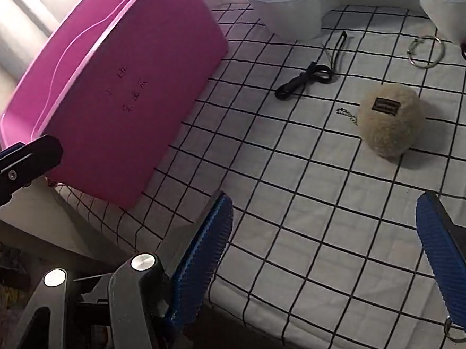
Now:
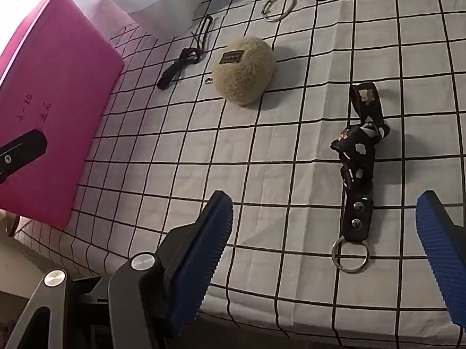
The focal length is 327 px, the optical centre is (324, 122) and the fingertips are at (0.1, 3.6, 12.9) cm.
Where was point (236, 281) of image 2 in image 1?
[346, 329]
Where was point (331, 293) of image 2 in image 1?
out of view
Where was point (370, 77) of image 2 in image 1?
out of view
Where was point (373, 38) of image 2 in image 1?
out of view
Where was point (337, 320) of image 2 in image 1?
out of view
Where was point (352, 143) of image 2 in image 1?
out of view
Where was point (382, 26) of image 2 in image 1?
out of view
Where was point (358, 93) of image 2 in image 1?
out of view
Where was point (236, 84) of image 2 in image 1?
[388, 138]
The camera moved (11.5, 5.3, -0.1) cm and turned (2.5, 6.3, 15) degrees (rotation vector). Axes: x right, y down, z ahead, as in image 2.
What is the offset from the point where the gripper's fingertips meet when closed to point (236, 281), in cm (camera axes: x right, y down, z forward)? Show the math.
Same point in image 1: (346, 329)
Lens distortion: too large to triangulate
Estimated depth ≈ 24.6 cm
Right of the camera ≈ -7.4 cm
Down from the camera ≈ 13.5 cm
From the fingertips = (right, down, depth) − fingertips = (-7.4, 13.5, 24.6) − (0.1, 3.6, 12.9) = (-7.5, 9.9, 11.7) cm
Would closing now pinch that exact spot? no
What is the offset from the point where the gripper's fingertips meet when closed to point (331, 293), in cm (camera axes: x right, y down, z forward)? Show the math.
Same point in image 1: out of view, so can't triangulate
Estimated depth ≈ 22.0 cm
Right of the camera ≈ 0.5 cm
Down from the camera ≈ 12.7 cm
From the fingertips = (right, down, depth) − fingertips = (0.5, 12.7, 22.0) − (0.1, 3.6, 12.9) = (0.4, 9.1, 9.1) cm
Would closing now pinch that exact spot? no
